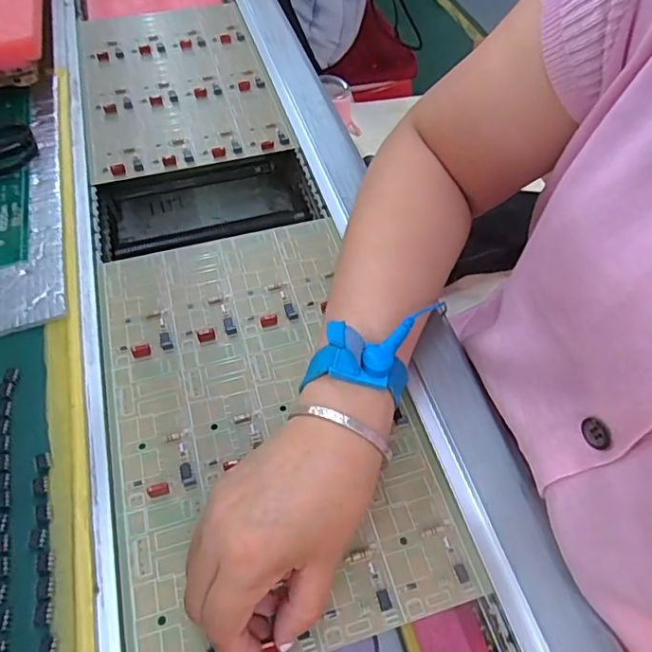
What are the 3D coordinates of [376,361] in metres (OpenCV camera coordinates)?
(0.026, 0.018, 0.280)

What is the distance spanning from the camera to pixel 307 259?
16.75 inches

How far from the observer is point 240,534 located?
24.2 cm

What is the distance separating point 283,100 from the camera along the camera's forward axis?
1.736 feet

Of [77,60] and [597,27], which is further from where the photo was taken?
[77,60]

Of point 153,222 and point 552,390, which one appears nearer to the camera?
point 552,390

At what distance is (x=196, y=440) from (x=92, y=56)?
466 millimetres

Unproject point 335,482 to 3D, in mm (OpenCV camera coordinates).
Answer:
(4, 72, 257)

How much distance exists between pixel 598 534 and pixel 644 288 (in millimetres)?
114

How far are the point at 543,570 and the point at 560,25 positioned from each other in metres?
0.278

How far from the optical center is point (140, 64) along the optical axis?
566 mm

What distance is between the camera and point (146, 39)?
592 mm

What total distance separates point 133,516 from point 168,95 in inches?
16.09

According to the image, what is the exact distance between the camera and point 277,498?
24.9cm

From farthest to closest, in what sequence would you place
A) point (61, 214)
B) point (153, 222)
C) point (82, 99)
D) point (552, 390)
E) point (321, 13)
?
point (321, 13)
point (153, 222)
point (82, 99)
point (61, 214)
point (552, 390)

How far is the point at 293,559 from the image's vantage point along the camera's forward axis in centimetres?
24.7

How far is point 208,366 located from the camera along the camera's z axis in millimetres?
371

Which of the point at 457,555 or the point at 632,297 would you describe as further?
the point at 457,555

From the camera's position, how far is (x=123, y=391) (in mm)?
358

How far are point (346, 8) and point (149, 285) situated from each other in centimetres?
81.0

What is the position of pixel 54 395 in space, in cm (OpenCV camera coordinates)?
(-16.8, 4.3, 33.9)

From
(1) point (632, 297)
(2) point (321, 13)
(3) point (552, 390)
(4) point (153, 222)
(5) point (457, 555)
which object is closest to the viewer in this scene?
(1) point (632, 297)

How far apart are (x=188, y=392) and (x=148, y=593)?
11.6 centimetres
